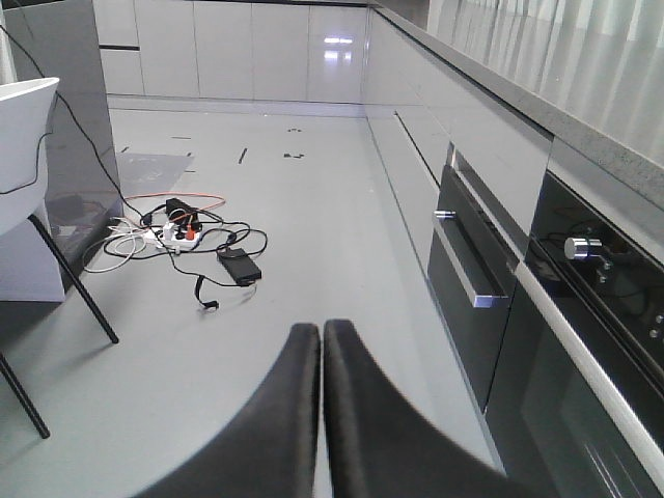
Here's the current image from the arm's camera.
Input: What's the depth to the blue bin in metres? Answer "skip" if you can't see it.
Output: skip
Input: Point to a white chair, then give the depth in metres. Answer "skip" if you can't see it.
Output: (x=21, y=136), 1.08 metres
